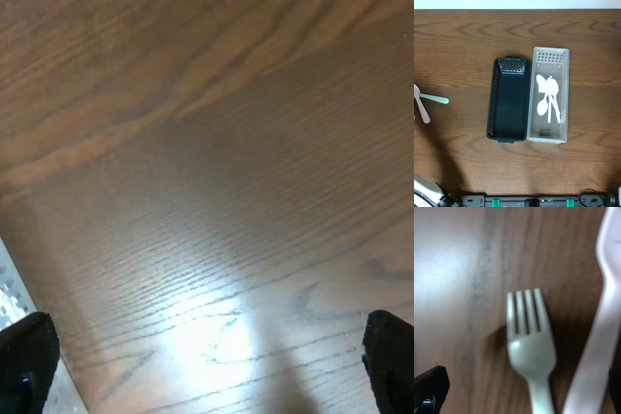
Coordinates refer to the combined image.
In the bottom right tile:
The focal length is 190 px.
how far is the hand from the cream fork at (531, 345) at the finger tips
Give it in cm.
2.2
